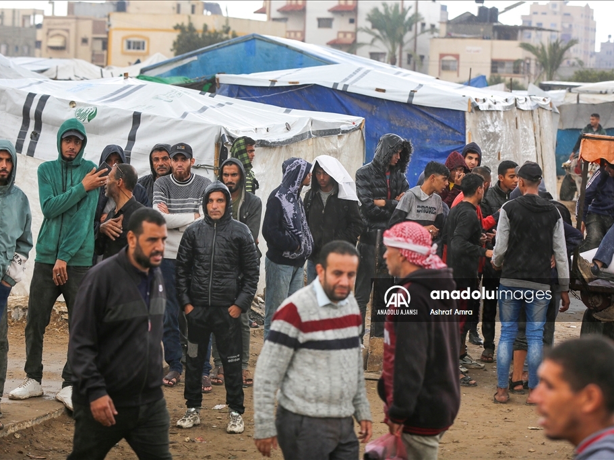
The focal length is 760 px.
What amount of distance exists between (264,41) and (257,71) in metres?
0.85

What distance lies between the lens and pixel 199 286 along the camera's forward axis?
5814 mm

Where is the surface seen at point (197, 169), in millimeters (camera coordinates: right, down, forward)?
(-1302, -723, 9092)

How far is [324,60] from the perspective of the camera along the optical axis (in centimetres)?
1918

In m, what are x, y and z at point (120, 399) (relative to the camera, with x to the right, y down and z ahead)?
(-0.94, 0.86, 3.86)

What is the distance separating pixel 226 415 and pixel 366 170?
3131 mm

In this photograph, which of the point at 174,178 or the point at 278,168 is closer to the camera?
the point at 174,178

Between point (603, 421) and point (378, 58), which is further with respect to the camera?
point (378, 58)

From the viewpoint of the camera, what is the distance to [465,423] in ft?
21.2

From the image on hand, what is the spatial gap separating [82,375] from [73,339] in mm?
187

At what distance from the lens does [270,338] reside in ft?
12.0

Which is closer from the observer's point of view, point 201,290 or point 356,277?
point 201,290

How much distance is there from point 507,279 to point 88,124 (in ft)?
18.2

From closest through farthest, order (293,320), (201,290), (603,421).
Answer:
(603,421)
(293,320)
(201,290)

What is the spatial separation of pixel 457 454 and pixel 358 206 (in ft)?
9.46

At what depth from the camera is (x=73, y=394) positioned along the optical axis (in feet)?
12.7

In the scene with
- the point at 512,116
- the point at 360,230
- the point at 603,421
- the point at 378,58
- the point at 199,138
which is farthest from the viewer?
the point at 378,58

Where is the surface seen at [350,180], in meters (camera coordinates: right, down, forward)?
(0.43, -0.49, 7.51)

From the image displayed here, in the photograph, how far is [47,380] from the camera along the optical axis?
21.9ft

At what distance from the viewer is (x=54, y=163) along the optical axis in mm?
5835

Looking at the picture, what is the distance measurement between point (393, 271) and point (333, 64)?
13116 millimetres

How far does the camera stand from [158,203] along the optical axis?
665 centimetres

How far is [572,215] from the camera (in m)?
18.7
